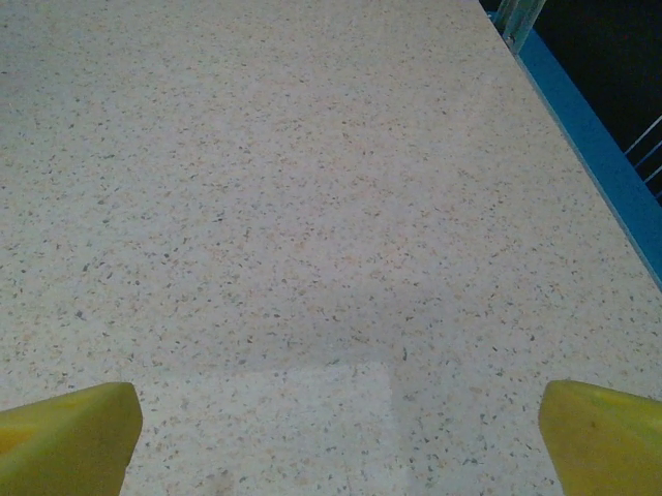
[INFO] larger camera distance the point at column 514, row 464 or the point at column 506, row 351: the point at column 506, row 351
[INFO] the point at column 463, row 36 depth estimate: 45.9 cm
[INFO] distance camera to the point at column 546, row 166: 35.0 cm
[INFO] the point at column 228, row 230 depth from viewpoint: 27.5 cm
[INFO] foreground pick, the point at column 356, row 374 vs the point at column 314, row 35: the point at column 356, row 374
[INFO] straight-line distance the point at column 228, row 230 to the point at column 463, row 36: 37.0 cm
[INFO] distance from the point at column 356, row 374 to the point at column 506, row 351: 9.6 cm
